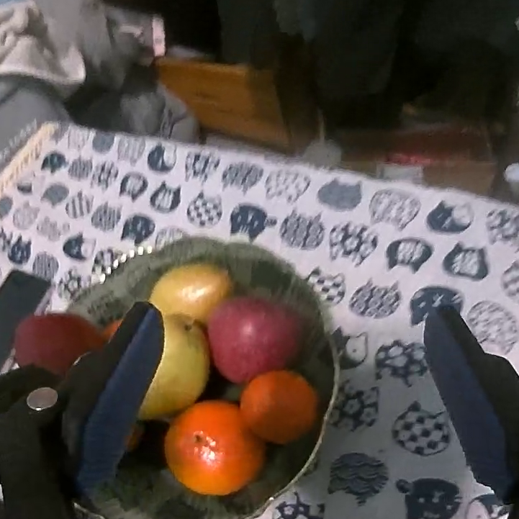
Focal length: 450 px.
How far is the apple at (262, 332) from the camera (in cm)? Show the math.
Physical span ≈ 6.4 cm
Edge pixels: (211, 349), (301, 320)
Apparent span = √((301 - 211)² + (349 - 320)²) = 95 px
Distance = focal length · physical span / apparent span = 450 · 6.4 / 95 = 30.3 cm
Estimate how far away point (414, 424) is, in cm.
25.3
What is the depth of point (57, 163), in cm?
53.1
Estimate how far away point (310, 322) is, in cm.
29.9
